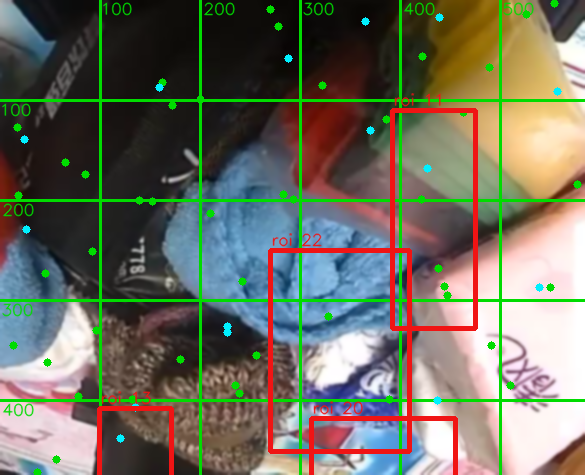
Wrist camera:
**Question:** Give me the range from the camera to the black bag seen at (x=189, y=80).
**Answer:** 0.087m

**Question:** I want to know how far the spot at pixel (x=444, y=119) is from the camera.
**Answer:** 0.071m

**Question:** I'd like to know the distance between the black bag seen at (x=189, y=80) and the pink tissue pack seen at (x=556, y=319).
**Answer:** 0.090m

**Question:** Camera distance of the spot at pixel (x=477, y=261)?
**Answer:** 0.103m

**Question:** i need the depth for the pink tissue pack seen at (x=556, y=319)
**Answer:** 0.104m

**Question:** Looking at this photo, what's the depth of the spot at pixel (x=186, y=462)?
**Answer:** 0.162m

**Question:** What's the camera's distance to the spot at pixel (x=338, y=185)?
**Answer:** 0.079m

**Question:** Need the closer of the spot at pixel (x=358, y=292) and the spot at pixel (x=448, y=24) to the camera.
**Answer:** the spot at pixel (x=448, y=24)

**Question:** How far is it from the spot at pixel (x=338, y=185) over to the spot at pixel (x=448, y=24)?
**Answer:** 0.029m

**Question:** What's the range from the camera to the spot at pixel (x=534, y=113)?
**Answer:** 0.074m

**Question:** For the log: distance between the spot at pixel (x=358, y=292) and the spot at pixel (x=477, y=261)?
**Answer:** 0.027m

